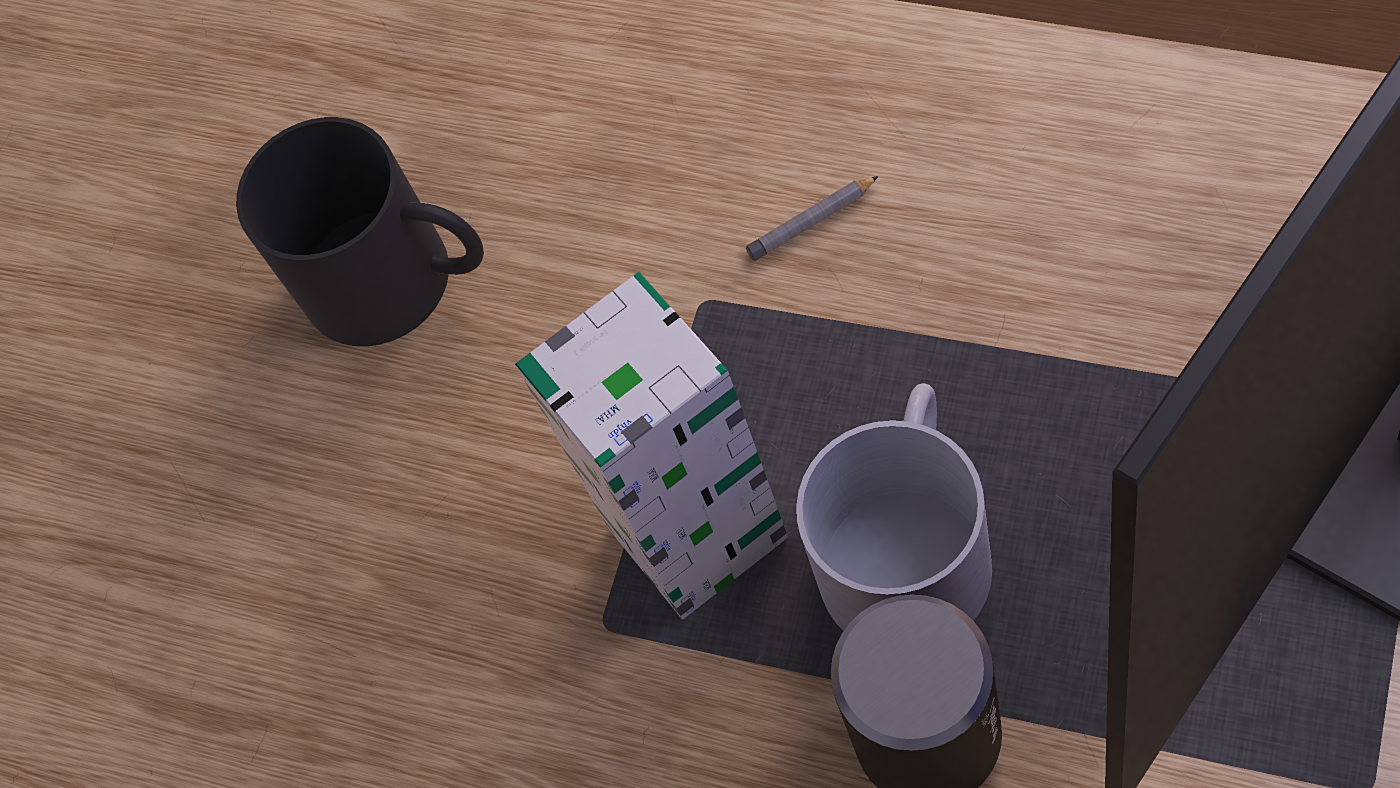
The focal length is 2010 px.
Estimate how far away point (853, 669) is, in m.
0.920
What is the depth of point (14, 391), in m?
1.200
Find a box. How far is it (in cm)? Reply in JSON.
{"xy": [657, 442], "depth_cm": 90.1}
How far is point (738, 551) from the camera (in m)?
1.044
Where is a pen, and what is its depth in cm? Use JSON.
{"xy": [808, 218], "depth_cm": 114.5}
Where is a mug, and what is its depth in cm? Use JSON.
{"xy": [895, 516], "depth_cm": 106.3}
